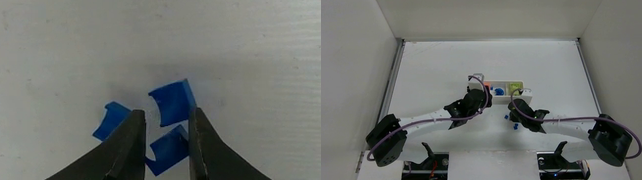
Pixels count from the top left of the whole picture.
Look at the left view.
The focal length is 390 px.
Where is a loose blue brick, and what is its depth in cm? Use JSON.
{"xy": [165, 149], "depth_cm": 16.5}
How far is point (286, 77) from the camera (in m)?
0.157
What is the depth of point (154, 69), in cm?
16.9
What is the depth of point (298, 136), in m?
0.159
